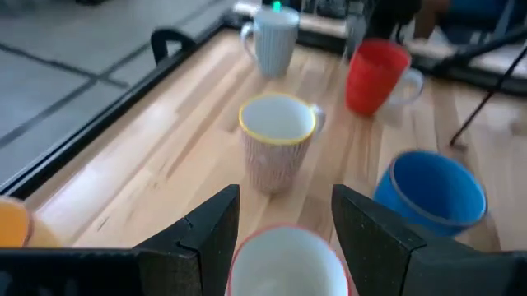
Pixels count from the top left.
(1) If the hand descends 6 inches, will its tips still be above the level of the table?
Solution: yes
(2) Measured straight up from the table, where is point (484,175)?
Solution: 1.8 inches
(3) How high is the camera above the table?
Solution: 11.8 inches
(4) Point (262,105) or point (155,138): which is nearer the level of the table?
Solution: point (155,138)
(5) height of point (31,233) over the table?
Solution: 3.9 inches
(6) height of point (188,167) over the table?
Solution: 0.0 inches
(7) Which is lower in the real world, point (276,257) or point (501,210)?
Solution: point (501,210)
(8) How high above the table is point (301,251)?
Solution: 3.8 inches
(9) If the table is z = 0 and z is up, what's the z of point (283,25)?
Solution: 4.2 inches
